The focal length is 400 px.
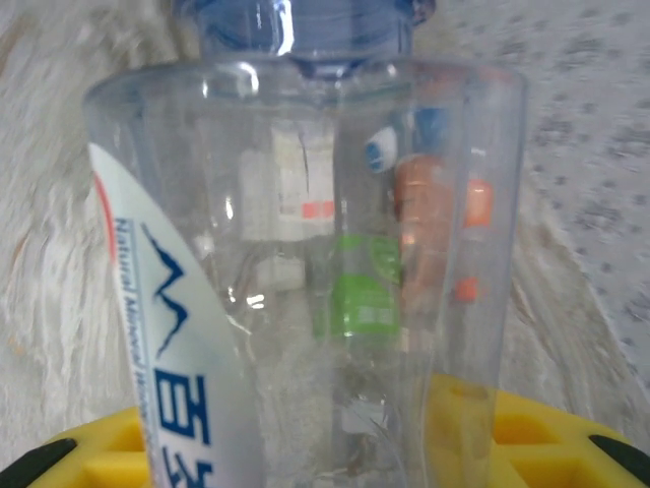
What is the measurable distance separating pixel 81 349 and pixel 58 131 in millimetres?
159

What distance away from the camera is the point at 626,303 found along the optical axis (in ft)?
1.492

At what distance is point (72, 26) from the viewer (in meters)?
0.319

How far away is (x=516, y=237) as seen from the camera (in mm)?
442

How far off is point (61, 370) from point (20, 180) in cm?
13.1

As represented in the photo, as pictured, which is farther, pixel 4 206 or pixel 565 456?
pixel 4 206

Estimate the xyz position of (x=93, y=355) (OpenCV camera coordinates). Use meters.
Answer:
(-0.147, 0.070, 0.248)

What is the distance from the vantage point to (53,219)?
26.6cm

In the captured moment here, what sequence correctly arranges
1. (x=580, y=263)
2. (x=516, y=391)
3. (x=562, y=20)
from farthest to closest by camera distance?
(x=580, y=263) → (x=562, y=20) → (x=516, y=391)

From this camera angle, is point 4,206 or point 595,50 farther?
point 595,50

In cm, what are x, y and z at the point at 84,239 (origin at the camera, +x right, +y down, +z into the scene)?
(-16.5, -0.3, 26.9)

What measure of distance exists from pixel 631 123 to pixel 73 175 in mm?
523

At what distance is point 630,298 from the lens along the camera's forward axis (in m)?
0.450

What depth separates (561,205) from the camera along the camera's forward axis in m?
0.493

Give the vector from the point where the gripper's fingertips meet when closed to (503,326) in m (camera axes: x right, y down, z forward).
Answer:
(0.173, 0.045, 0.294)

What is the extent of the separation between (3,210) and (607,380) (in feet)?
1.854

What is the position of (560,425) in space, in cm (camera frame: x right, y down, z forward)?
(3.9, 3.0, 6.5)

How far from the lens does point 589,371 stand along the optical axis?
41.6cm

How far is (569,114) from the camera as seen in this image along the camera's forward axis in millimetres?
461

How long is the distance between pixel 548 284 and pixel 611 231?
10.0 centimetres

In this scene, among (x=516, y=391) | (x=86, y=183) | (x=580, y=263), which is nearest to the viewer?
(x=86, y=183)

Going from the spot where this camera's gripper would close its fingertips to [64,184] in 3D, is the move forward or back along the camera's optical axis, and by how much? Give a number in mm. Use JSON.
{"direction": "forward", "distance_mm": 183}

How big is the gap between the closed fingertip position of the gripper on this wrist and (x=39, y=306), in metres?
0.236

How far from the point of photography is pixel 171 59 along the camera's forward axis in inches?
13.53

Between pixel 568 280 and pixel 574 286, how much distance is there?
1.0cm

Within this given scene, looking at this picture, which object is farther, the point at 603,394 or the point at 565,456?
the point at 603,394

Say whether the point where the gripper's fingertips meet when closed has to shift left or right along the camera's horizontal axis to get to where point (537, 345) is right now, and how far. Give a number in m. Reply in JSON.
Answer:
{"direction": "right", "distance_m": 0.214}
